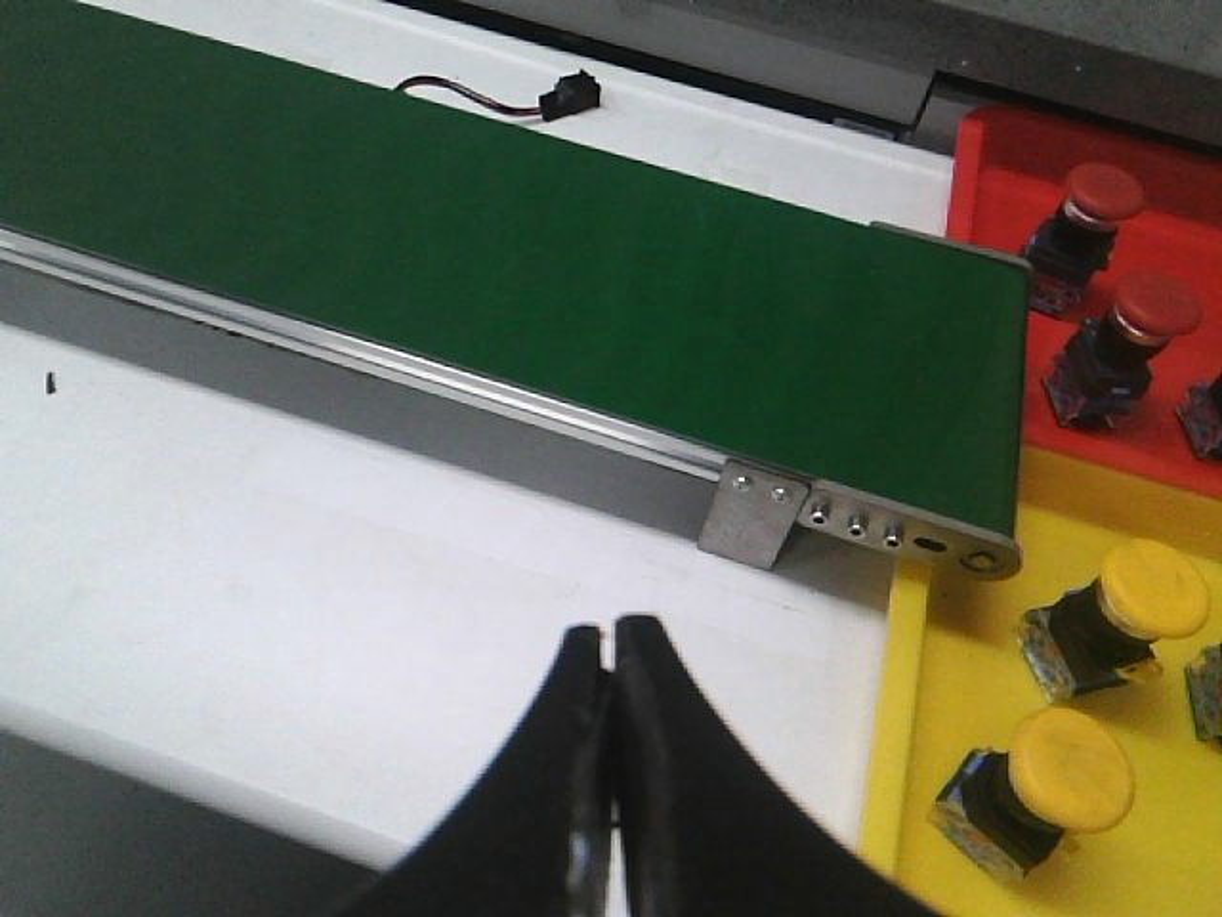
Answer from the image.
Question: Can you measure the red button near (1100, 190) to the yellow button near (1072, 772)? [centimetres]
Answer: 29.2cm

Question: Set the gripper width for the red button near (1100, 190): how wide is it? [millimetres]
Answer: 36mm

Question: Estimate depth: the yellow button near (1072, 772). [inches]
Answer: 11.5in

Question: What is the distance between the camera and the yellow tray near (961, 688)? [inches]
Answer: 15.1in

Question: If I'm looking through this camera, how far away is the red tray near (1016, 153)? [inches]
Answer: 22.5in

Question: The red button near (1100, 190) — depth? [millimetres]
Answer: 456mm

